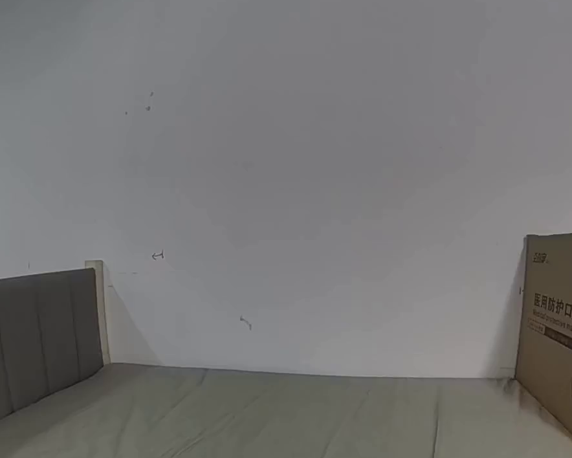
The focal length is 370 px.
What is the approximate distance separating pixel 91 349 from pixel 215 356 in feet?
1.536

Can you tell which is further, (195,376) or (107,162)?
(107,162)

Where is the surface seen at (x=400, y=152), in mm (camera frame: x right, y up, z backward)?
(353, 253, -1132)

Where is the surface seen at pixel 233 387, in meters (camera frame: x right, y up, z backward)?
(-0.170, -0.453, -1.019)

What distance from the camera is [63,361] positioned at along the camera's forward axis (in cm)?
103.2

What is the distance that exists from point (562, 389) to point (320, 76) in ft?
3.960

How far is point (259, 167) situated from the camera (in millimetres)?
1225

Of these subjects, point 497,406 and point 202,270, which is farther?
point 202,270

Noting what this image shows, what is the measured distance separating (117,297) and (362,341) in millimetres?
919

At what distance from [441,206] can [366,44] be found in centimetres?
62.4

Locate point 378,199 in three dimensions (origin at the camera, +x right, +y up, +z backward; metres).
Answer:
(0.285, 0.097, -1.138)

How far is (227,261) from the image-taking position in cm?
122.7

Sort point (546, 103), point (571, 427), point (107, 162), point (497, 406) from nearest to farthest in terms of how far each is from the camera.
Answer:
point (571, 427), point (497, 406), point (546, 103), point (107, 162)

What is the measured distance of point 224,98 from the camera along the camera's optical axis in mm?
1272

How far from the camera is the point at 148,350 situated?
127.4 cm

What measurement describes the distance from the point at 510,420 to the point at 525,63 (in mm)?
1186

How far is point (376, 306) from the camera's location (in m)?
1.113

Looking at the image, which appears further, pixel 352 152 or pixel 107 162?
pixel 107 162

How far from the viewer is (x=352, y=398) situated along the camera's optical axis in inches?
35.71

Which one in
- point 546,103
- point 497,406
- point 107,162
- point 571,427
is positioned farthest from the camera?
point 107,162

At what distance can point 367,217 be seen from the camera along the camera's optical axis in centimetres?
114.1

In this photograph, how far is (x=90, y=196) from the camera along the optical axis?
4.480ft

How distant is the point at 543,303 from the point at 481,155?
1.692ft
